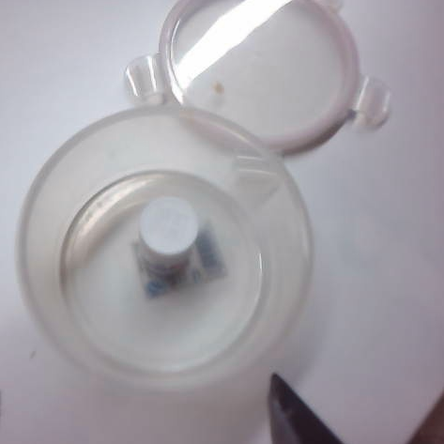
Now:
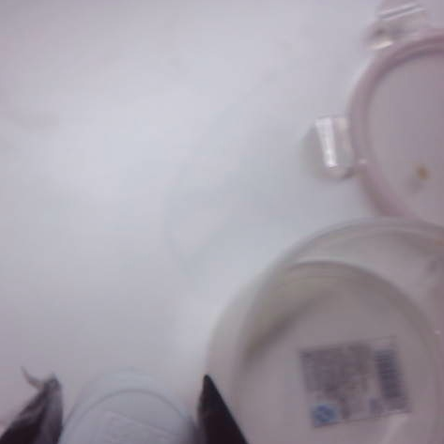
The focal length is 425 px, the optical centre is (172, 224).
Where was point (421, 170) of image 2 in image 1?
[218, 86]
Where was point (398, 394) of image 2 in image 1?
[215, 262]
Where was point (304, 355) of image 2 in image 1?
[135, 244]
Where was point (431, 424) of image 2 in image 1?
[246, 282]
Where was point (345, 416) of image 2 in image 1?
[173, 285]
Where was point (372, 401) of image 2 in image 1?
[194, 271]
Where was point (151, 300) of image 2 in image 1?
[2, 221]
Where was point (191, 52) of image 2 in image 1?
[20, 25]
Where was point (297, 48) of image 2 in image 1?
[109, 9]
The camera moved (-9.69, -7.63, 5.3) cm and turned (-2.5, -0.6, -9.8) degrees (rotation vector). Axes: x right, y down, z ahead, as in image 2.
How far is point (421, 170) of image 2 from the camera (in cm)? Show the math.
Same point in image 1: (218, 86)
Lens distortion: small
With the camera's turn undone = (218, 86) rotated by (2.5, 0.6, 9.8) degrees = (248, 76)
Disparity in x = 248 - 421 = -173 px
Pixels from centre = 248 - 172 = 76 px
Depth = (focal length * move right - pixels from centre * move ahead) / disparity = (425 * (-9.69) - 76 * 5.3) / (-173) = (-4118.25 - 402.8) / (-173) = -4521.05 / (-173) = 26.1 cm
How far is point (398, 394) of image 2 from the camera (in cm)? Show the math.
Same point in image 1: (215, 262)
Lens distortion: small
With the camera's turn undone = (215, 262) rotated by (2.5, 0.6, 9.8) degrees = (214, 251)
Disparity in x = 214 - 398 = -184 px
Pixels from centre = 214 - 172 = 42 px
Depth = (focal length * move right - pixels from centre * move ahead) / disparity = (425 * (-9.69) - 42 * 5.3) / (-184) = (-4118.25 - 222.6) / (-184) = -4340.85 / (-184) = 23.6 cm
